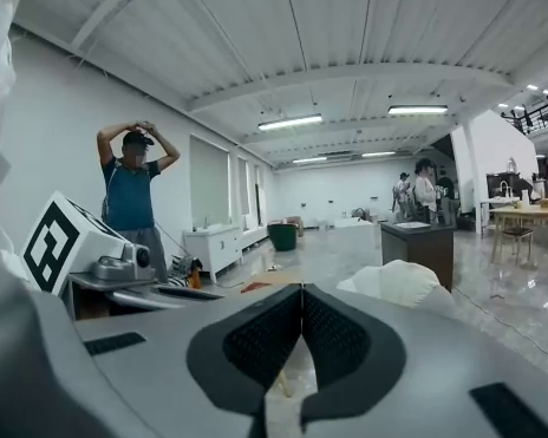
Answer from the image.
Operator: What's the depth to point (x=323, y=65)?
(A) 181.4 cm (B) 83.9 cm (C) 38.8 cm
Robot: A
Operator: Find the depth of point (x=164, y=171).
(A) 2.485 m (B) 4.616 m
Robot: A
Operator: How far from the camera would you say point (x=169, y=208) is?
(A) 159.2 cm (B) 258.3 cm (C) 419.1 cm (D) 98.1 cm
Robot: B
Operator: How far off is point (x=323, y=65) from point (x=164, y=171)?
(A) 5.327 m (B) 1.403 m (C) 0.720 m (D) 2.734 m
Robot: D
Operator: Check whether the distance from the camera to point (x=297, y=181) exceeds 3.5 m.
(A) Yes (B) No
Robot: A
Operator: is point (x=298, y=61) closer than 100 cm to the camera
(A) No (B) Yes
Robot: A
